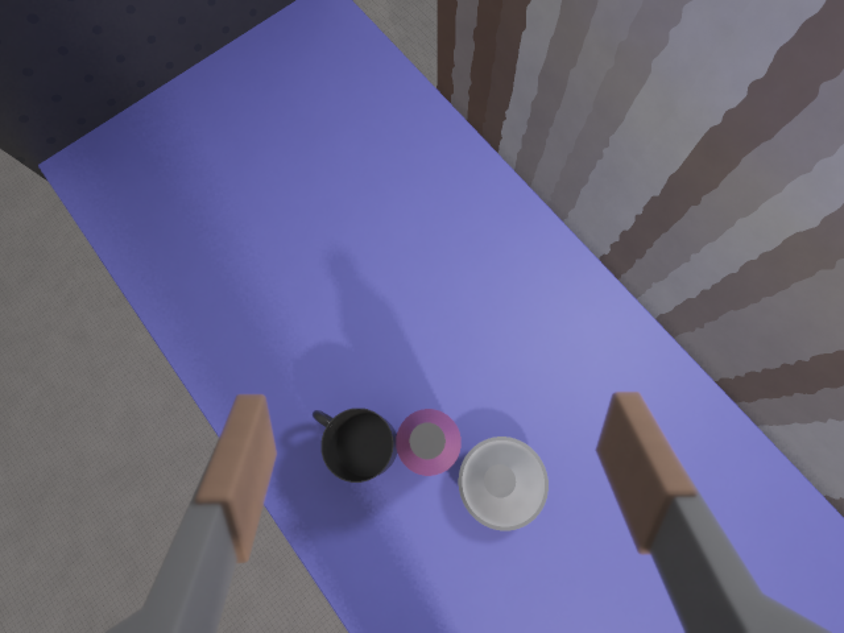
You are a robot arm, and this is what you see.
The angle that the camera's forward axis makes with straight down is 15°.
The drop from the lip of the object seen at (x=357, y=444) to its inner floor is 7.9 cm.
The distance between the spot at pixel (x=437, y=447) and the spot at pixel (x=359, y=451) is 21.3 cm.
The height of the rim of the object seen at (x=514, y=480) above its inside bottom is 3.1 cm.
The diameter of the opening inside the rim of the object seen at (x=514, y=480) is 9.2 cm.
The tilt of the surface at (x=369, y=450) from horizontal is 0°.
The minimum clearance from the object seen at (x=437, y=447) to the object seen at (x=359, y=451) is 0.7 cm.
